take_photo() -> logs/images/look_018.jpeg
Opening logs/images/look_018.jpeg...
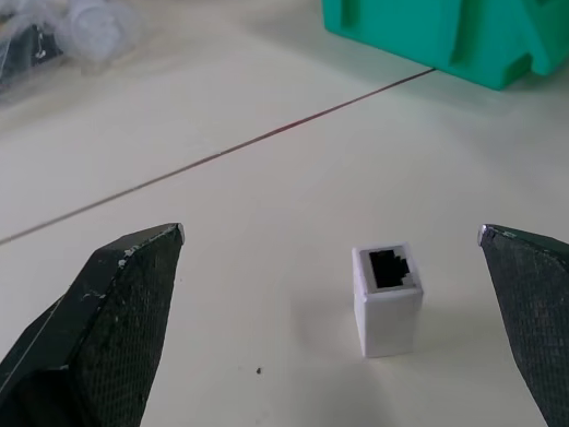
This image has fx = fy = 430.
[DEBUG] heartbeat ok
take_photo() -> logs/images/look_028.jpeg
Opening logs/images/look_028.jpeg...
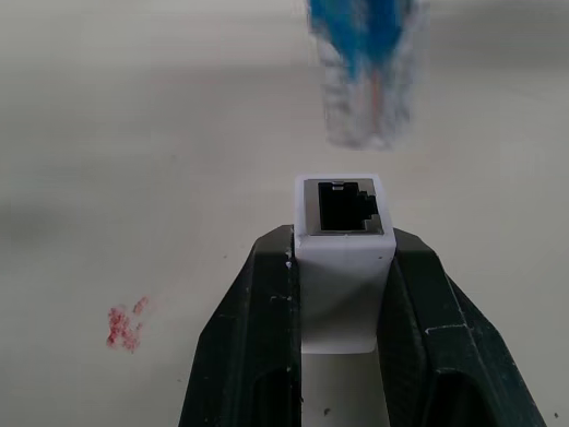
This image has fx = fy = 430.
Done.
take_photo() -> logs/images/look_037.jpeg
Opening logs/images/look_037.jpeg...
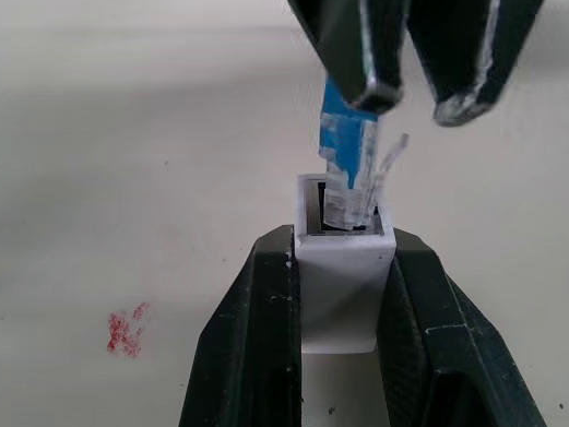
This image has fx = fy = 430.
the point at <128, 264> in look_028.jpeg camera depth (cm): 11.8
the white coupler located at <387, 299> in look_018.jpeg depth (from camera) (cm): 11.7
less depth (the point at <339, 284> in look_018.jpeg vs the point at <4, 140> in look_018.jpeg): point at <339, 284> in look_018.jpeg
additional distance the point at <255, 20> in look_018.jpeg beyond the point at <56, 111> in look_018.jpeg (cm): 6.5
